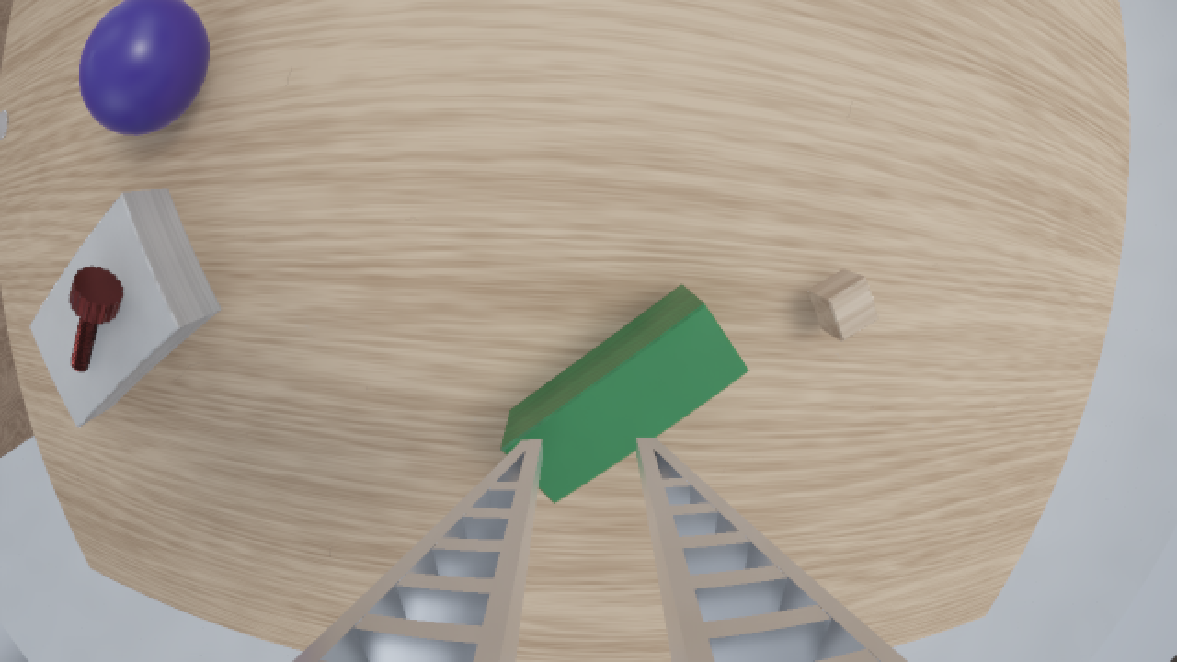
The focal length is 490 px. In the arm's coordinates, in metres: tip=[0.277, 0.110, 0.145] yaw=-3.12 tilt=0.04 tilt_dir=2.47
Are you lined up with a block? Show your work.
Block: at (626, 392)
Going straight down, the gripper lands at: (581, 350)
Gap right in the image ≈ 0.013 m
Gap up in the image ≈ -0.003 m
Image right, in the arm's axes = (cos(yaw), sin(yaw)) = (cos(-3.12), sin(-3.12)) = (-1.000, -0.022)
Image up, in the arm's axes = (-sin(yaw), cos(yaw)) = (0.022, -1.000)
Move = gap right × image right + gap up × image up = 0.013 × (-1.000, -0.022) + (-0.003) × (0.022, -1.000) = (-0.013, 0.003) m
Goal = tip + move = (0.277, 0.110) + (-0.013, 0.003) = (0.264, 0.113) m
Distance to move = √((-0.013)² + 0.003²) = 0.013 m
Lined up (within 0.02 m)? 0.013 < 0.02, so yes
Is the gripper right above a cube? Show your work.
Cube: at (843, 304)
Going straight down, the gripper lands at: (581, 350)
Gap right in the image ≈ 0.094 m
Gap up in the image ≈ 0.020 m
Image right, in the arm's axes = (cos(yaw), sin(yaw)) = (cos(-3.12), sin(-3.12)) = (-1.000, -0.022)
Image up, in the arm's axes = (-sin(yaw), cos(yaw)) = (0.022, -1.000)
Move = gap right × image right + gap up × image up = 0.094 × (-1.000, -0.022) + 0.020 × (0.022, -1.000) = (-0.094, -0.022) m
Goal = tip + move = (0.277, 0.110) + (-0.094, -0.022) = (0.183, 0.088) m
Distance to move = √((-0.094)² + (-0.022)²) = 0.097 m
Lined up (within 0.02 m)? 0.097 ≥ 0.02, so no
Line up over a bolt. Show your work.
Bolt: at (94, 306)
Going straight down, the gripper lands at: (581, 350)
Gap right in the image ≈ -0.181 m
Gap up in the image ≈ 0.037 m
Image right, in the arm's axes = (cos(yaw), sin(yaw)) = (cos(-3.12), sin(-3.12)) = (-1.000, -0.022)
Image up, in the arm's axes = (-sin(yaw), cos(yaw)) = (0.022, -1.000)
Move = gap right × image right + gap up × image up = -0.181 × (-1.000, -0.022) + 0.037 × (0.022, -1.000) = (0.182, -0.033) m
Goal = tip + move = (0.277, 0.110) + (0.182, -0.033) = (0.459, 0.077) m
Distance to move = √(0.182² + (-0.033)²) = 0.185 m
Lined up before moving (within 0.02 m)? 0.185 ≥ 0.02, so no
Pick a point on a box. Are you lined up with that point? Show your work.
Box: at (148, 306)
Going straight down, the gripper lands at: (581, 350)
Gap right in the image ≈ -0.169 m
Gap up in the image ≈ 0.031 m
Image right, in the arm's axes = (cos(yaw), sin(yaw)) = (cos(-3.12), sin(-3.12)) = (-1.000, -0.022)
Image up, in the arm's axes = (-sin(yaw), cos(yaw)) = (0.022, -1.000)
Move = gap right × image right + gap up × image up = -0.169 × (-1.000, -0.022) + 0.031 × (0.022, -1.000) = (0.170, -0.027) m
Goal = tip + move = (0.277, 0.110) + (0.170, -0.027) = (0.447, 0.083) m
Distance to move = √(0.170² + (-0.027)²) = 0.172 m
Lined up (within 0.02 m)? 0.172 ≥ 0.02, so no
